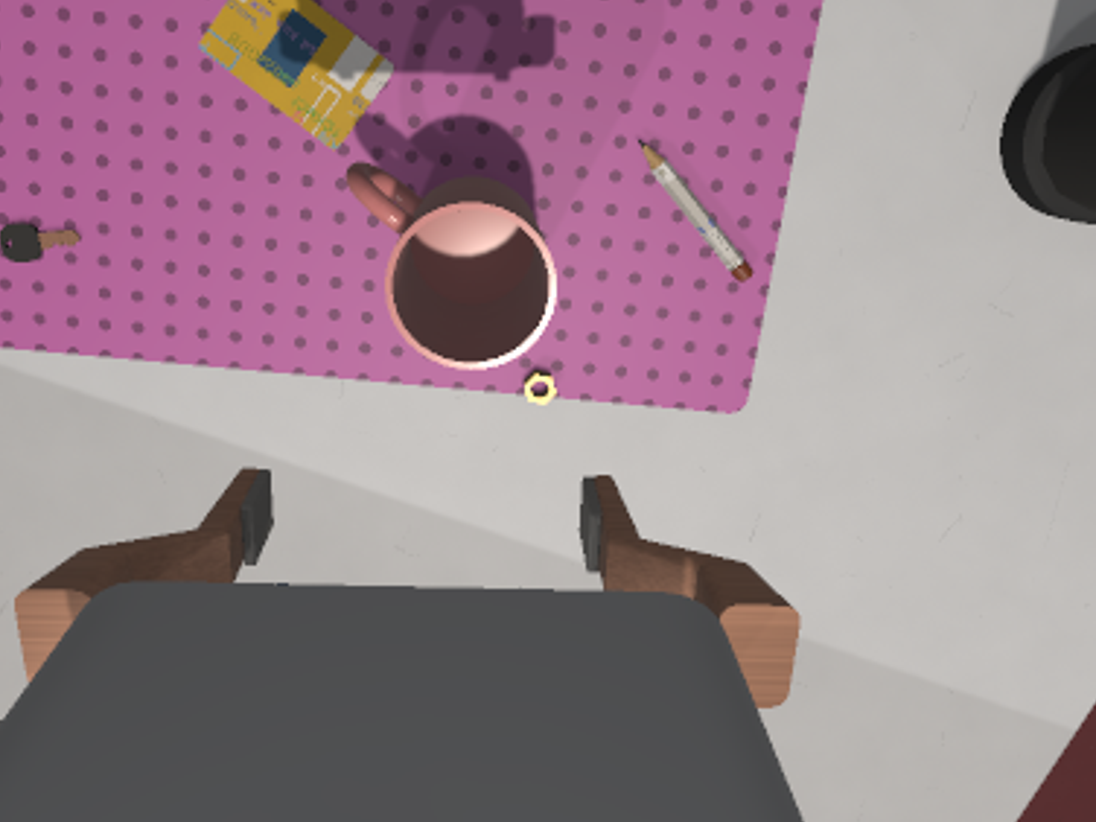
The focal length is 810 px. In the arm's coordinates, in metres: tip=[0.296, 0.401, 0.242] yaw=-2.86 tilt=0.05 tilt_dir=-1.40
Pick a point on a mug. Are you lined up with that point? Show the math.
Mug: at (462, 266)
Spot straight below the gripper: (459, 244)
Error right in the picture ~ 0.002 m
Error up in the picture ~ -0.012 m
Picture right, in the arm's axes = (cos(yaw), sin(yaw)) = (cos(-2.86), sin(-2.86)) = (-0.961, -0.278)
Picture up, in the arm's axes = (-sin(yaw), cos(yaw)) = (0.278, -0.961)
Move = error right * picture right + error up * picture up = 0.002 * (-0.961, -0.278) + (-0.012) * (0.278, -0.961) = (-0.005, 0.011) m
Target = tip + move = (0.296, 0.401) + (-0.005, 0.011) = (0.291, 0.412) m
Length of the move = sqrt((-0.005)**2 + 0.011**2) = 0.012 m
Lined up (within 0.02 m)? 0.012 < 0.02, so yes
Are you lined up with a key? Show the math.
Key: at (33, 240)
Spot straight below the gripper: (459, 244)
Error right in the picture ~ -0.228 m
Error up in the picture ~ -0.003 m
Picture right, in the arm's axes = (cos(yaw), sin(yaw)) = (cos(-2.86), sin(-2.86)) = (-0.961, -0.278)
Picture up, in the arm's axes = (-sin(yaw), cos(yaw)) = (0.278, -0.961)
Move = error right * picture right + error up * picture up = -0.228 * (-0.961, -0.278) + (-0.003) * (0.278, -0.961) = (0.218, 0.066) m
Target = tip + move = (0.296, 0.401) + (0.218, 0.066) = (0.514, 0.467) m
Length of the move = sqrt(0.218**2 + 0.066**2) = 0.228 m
Lined up (within 0.02 m)? 0.228 >= 0.02, so no
